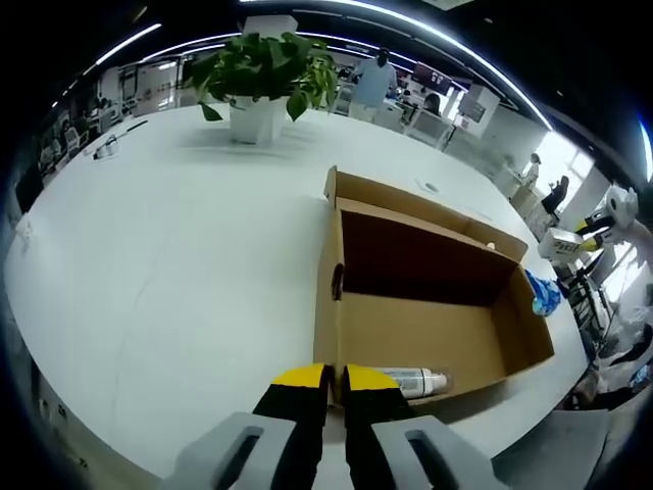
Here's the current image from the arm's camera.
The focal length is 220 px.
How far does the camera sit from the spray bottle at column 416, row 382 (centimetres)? 16.3 centimetres.
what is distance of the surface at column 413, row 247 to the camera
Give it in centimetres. 20.5 centimetres.
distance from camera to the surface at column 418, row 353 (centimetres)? 21.1 centimetres.
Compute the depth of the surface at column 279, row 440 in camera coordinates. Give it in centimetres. 4.9 centimetres.
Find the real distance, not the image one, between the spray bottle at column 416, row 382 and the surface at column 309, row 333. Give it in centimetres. 11.3 centimetres.
